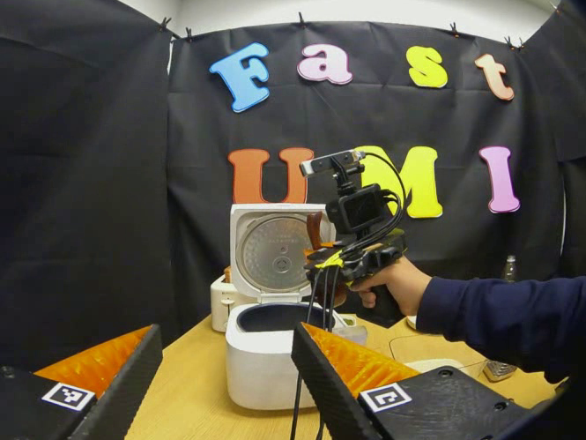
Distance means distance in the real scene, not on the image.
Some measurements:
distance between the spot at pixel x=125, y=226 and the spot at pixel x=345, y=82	1063 mm.
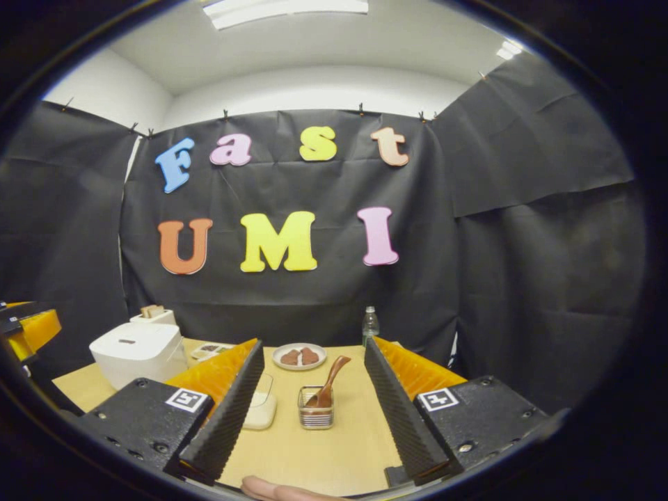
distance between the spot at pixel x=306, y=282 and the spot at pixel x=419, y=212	677 mm.
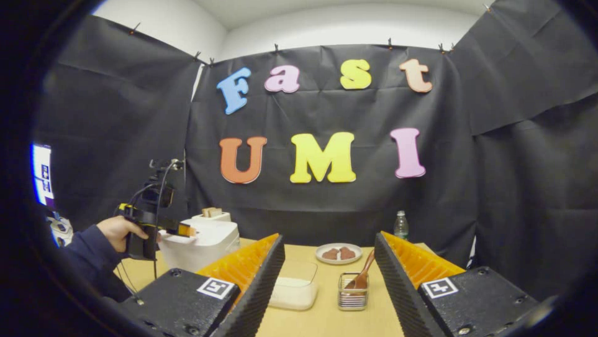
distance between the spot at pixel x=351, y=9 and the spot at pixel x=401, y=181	2046 mm.
